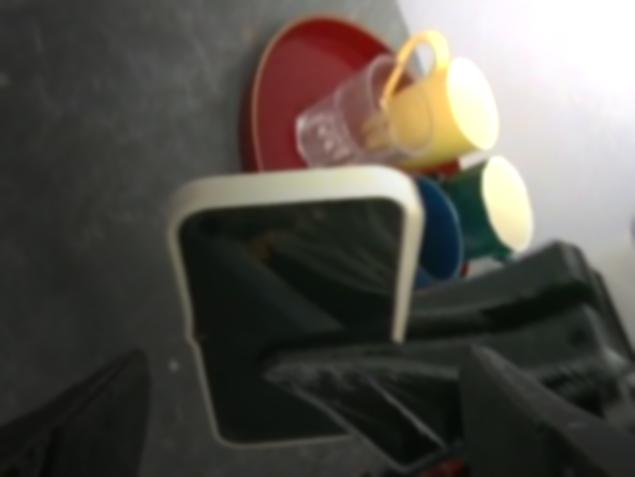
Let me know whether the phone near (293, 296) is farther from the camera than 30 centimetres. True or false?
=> False.
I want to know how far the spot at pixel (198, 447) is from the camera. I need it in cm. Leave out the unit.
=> 44.8
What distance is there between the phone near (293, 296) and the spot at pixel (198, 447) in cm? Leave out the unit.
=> 25.7
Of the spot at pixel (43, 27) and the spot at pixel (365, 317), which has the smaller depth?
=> spot at pixel (365, 317)
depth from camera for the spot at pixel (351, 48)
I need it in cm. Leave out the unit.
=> 68.5
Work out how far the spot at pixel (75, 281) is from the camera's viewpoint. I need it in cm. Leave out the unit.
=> 41.7
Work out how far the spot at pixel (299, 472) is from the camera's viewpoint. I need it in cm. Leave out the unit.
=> 50.5
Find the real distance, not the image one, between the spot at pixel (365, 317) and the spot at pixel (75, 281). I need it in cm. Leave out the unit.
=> 23.8
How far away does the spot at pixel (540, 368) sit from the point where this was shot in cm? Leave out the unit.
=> 23.9
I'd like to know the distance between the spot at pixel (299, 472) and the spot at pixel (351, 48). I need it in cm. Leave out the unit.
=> 40.1
